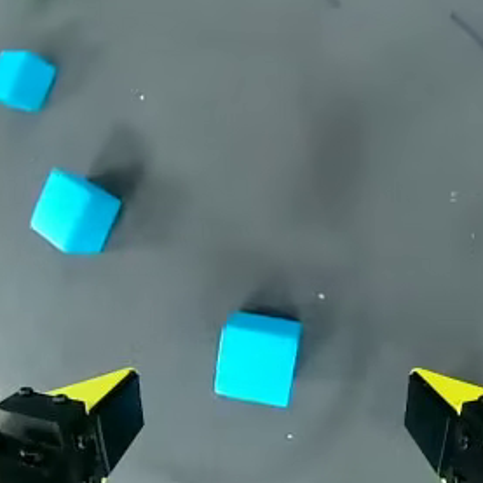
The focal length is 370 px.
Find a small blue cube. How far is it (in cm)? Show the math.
Pixel: (258, 349)
Opposite edges: (218, 352), (295, 365)
Span in the image = sqrt((295 - 218)^2 + (365 - 352)^2) = 78 px
True span ≈ 3.0 cm
Depth = focal length * true span / span in the image = 370 * 3.0 / 78 = 14.2 cm
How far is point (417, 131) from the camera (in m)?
0.157
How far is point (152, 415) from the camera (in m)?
0.171
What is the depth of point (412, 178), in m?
0.157
